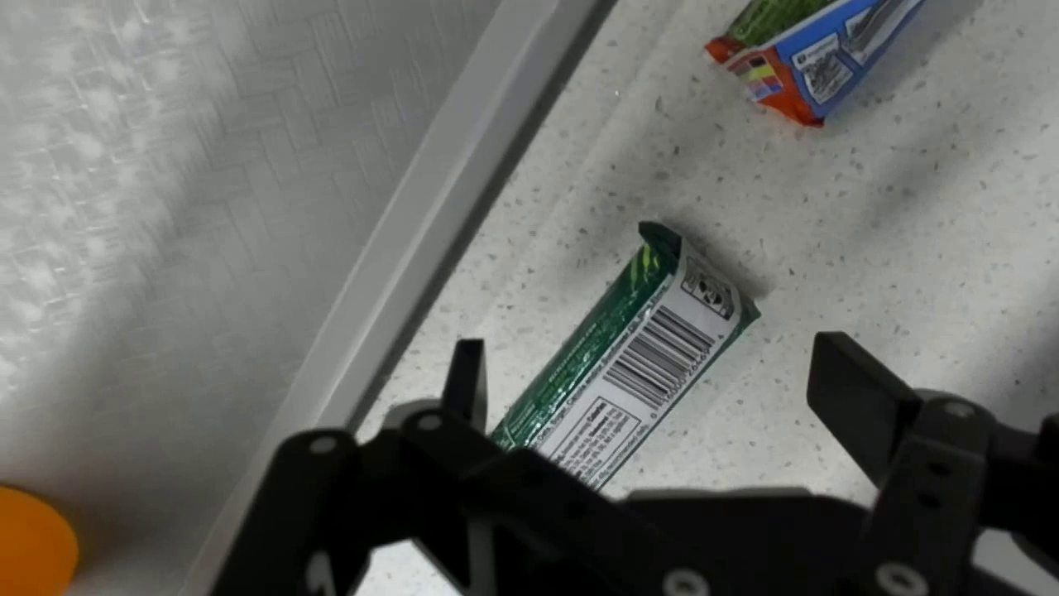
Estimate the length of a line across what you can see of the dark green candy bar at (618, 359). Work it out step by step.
Real span: about 4.3 cm
Opposite edges: (576, 329), (678, 402)
Span in pixels = sqrt((678 - 576)^2 + (402 - 329)^2) = 125 px
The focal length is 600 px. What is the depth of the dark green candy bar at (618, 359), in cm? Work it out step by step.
Distance from the camera = focal length * real span / span in pixels = 600 * 4.3 / 125 = 20.6 cm
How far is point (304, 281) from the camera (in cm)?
19.3
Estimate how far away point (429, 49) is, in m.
0.172
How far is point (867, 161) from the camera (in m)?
0.205
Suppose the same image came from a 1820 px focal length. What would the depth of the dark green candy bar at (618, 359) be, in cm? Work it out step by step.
Distance from the camera = focal length * real span / span in pixels = 1820 * 4.3 / 125 = 62.6 cm
